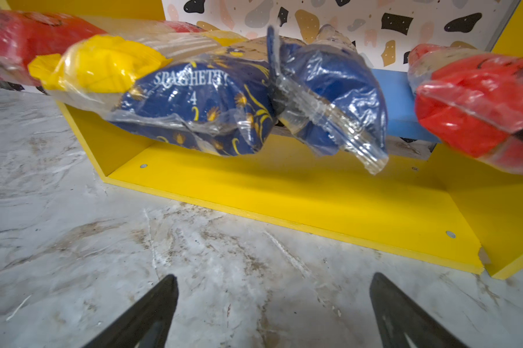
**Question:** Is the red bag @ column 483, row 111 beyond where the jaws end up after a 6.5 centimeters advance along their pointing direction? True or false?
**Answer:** False

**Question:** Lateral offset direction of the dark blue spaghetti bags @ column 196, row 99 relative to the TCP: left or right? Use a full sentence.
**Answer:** To line up with the dark blue spaghetti bags @ column 196, row 99, the gripper must shift left.

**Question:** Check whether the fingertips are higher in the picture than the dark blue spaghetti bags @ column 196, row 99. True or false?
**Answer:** False.

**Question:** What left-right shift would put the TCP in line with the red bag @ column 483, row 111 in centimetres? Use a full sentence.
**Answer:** With respect to the gripper tips, the lateral displacement of the red bag @ column 483, row 111 is 9.7 centimeters right.

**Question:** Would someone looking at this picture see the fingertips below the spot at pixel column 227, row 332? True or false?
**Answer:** False.

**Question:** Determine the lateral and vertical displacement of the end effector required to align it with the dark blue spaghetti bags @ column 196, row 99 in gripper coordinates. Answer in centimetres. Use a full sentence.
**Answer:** It's 3.5 centimeters left and 7.5 centimeters up in the gripper's frame.

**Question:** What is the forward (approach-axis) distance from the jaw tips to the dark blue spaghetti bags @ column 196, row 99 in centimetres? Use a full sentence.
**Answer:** Only counting the approach direction, the dark blue spaghetti bags @ column 196, row 99 are forward of the fingertip plane by 3.6 centimeters.

